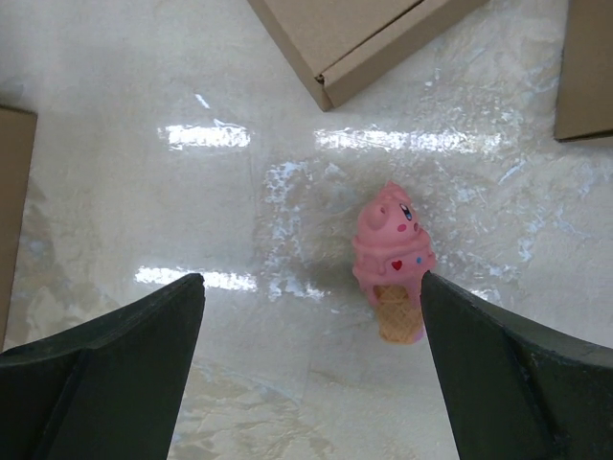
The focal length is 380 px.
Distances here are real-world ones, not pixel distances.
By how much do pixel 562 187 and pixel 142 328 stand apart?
7.45 inches

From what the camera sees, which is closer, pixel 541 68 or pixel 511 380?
pixel 511 380

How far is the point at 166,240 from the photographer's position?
0.212 meters

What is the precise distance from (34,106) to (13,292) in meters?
0.114

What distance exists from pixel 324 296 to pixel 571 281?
4.89 inches

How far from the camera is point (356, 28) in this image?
13.3 cm

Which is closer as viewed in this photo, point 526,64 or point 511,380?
point 511,380

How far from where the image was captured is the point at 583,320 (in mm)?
188

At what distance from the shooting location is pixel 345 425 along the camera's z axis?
0.215m

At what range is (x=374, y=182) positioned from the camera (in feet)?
0.626

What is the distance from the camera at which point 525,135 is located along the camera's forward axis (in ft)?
0.583

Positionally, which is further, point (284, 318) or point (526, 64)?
point (284, 318)

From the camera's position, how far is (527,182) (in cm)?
18.1

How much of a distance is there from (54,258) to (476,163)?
0.243 m

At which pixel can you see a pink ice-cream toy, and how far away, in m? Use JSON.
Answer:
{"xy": [393, 258], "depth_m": 0.159}

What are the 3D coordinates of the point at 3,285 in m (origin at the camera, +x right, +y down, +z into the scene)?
(-0.188, 0.030, 0.225)

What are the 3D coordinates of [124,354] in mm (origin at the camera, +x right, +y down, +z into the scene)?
(-44, 28, 87)

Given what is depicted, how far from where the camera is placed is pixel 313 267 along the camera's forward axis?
202 millimetres
